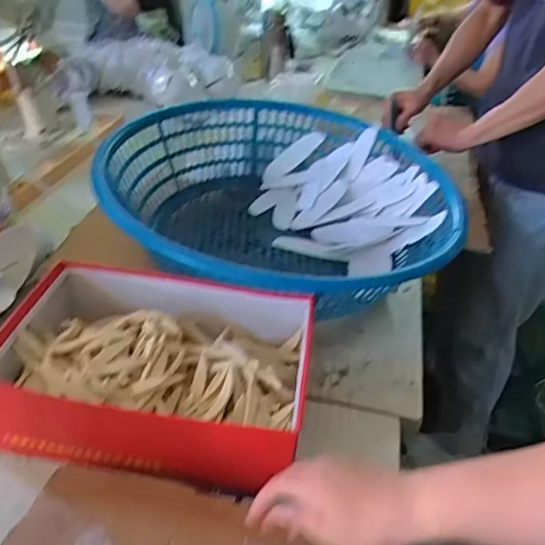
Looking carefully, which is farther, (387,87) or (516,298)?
(387,87)

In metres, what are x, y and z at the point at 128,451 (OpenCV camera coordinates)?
(-0.142, 0.176, 0.530)

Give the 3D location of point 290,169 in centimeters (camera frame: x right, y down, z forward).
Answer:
(3.3, -19.3, 100.9)

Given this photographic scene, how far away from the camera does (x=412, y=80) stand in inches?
100.45

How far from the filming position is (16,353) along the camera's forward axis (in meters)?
0.553

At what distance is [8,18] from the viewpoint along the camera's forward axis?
113.9 cm

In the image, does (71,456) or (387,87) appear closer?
(71,456)

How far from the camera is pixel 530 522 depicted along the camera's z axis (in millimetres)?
367

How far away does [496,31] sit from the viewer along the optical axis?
137.5cm

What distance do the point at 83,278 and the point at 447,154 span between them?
79.1 cm

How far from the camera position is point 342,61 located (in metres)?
2.107

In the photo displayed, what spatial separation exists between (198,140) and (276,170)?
0.508 feet

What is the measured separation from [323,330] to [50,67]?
0.934m

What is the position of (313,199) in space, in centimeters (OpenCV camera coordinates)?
(7.3, -13.1, 96.0)

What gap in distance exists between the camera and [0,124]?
1.415 m

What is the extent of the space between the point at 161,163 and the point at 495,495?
29.40 inches

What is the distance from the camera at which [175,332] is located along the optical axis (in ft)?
2.013

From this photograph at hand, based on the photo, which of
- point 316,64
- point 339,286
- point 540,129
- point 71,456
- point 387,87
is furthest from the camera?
point 387,87

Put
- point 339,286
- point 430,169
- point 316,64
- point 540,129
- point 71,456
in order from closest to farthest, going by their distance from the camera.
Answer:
point 71,456 → point 339,286 → point 430,169 → point 540,129 → point 316,64

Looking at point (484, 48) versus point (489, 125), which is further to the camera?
point (484, 48)

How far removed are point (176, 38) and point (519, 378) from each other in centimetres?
153.0

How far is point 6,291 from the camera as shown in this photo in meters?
0.781

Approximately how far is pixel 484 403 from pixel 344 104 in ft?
2.691
